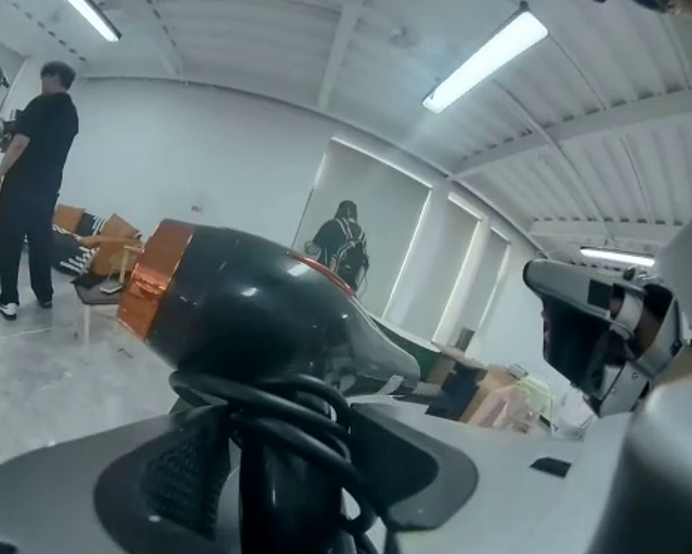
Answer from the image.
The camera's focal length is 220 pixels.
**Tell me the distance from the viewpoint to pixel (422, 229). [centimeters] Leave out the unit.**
318

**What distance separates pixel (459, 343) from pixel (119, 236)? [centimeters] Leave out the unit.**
508

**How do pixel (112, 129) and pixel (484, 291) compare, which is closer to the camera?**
pixel (112, 129)

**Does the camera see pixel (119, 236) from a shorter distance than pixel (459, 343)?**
yes

